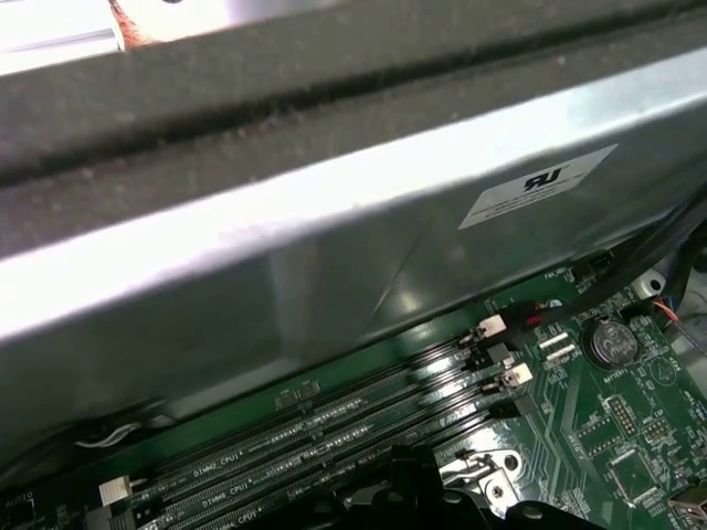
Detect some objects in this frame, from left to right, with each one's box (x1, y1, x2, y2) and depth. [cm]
- green circuit board: [0, 267, 707, 530]; 17.7 cm
- black cable: [531, 182, 707, 327]; 12.6 cm

